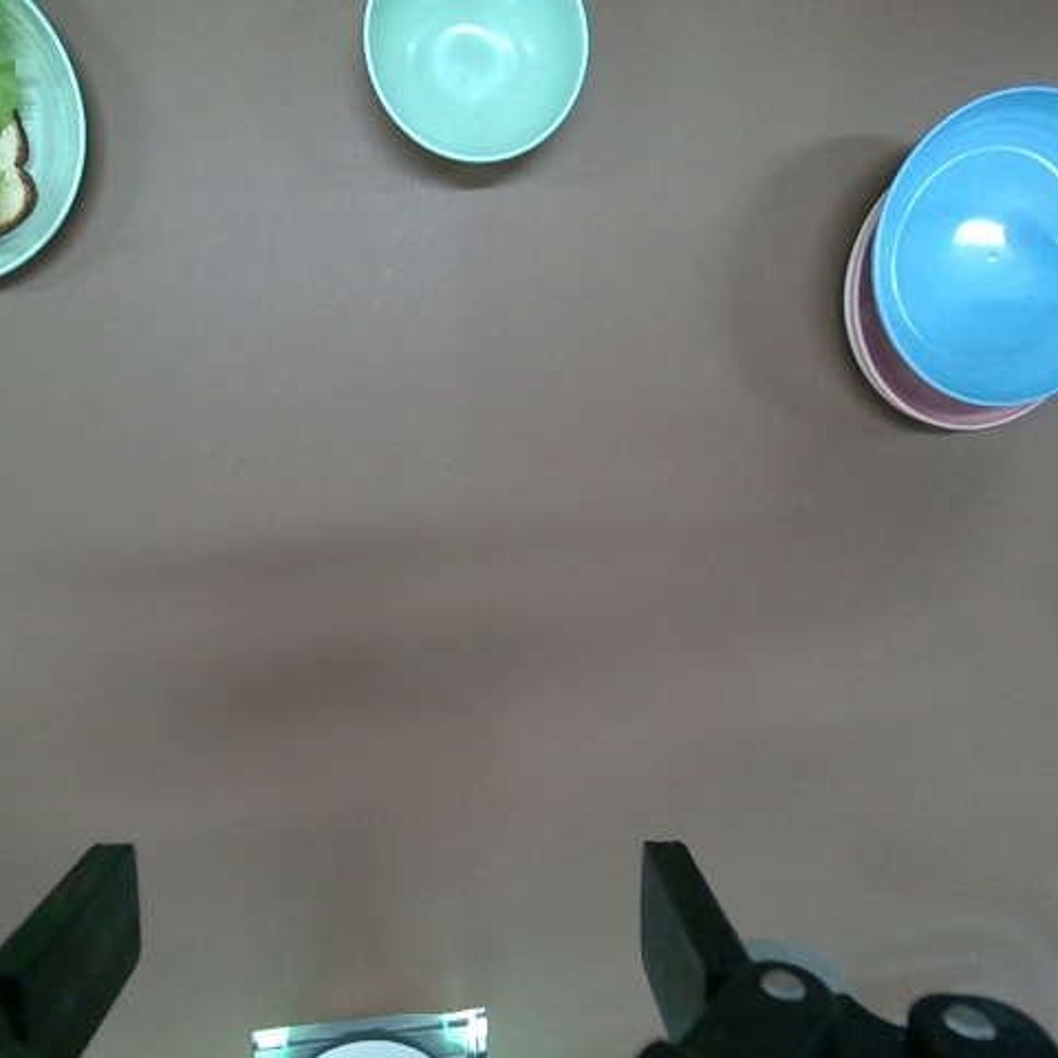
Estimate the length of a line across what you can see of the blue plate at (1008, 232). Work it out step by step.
Physical span: about 21.1 cm
Edges: (1008, 91), (1008, 404)
Apparent span = 404 - 91 = 313 px
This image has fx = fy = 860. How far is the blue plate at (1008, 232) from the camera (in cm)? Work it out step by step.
Distance = focal length * physical span / apparent span = 860 * 21.1 / 313 = 58.0 cm
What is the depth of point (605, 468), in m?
0.63
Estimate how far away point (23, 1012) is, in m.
0.11
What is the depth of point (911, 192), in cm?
58.8
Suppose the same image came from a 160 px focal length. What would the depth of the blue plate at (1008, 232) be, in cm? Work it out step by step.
Distance = focal length * physical span / apparent span = 160 * 21.1 / 313 = 10.8 cm
